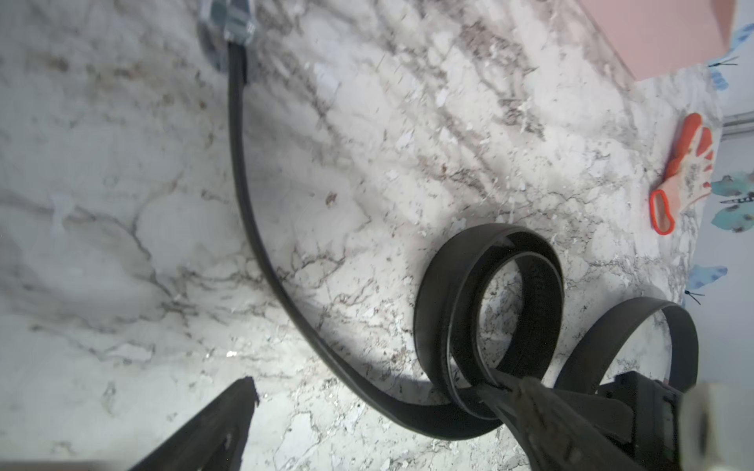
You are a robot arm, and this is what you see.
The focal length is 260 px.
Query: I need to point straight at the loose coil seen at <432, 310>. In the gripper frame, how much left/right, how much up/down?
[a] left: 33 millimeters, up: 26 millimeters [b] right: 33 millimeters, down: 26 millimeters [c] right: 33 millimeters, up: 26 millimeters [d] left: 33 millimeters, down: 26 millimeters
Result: b
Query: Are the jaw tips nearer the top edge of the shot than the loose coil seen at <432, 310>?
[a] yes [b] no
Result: b
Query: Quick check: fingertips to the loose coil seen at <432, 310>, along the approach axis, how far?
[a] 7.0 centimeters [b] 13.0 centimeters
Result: a
